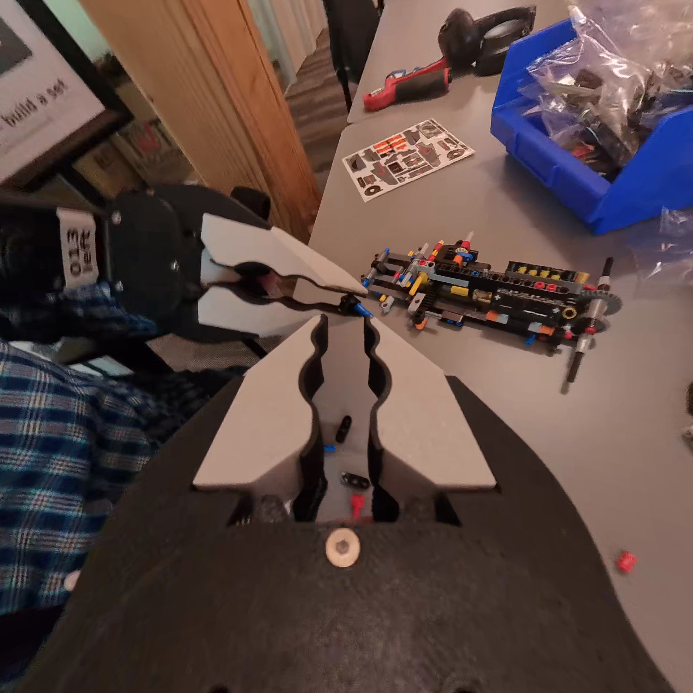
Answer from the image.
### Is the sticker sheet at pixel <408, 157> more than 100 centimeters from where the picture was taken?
No.

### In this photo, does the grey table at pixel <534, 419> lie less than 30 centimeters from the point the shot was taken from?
Yes.

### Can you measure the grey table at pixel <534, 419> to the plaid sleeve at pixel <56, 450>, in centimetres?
34 centimeters.

